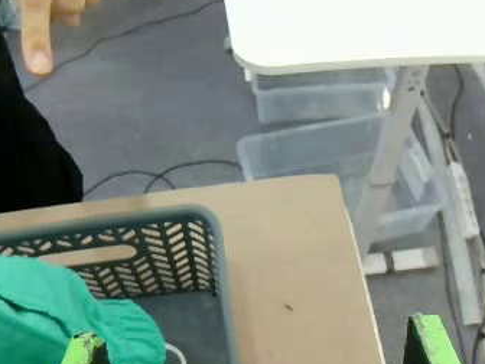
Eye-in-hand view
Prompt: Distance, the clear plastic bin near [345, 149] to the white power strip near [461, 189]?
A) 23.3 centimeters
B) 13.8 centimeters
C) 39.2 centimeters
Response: C

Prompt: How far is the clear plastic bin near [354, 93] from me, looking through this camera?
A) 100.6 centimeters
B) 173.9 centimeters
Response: B

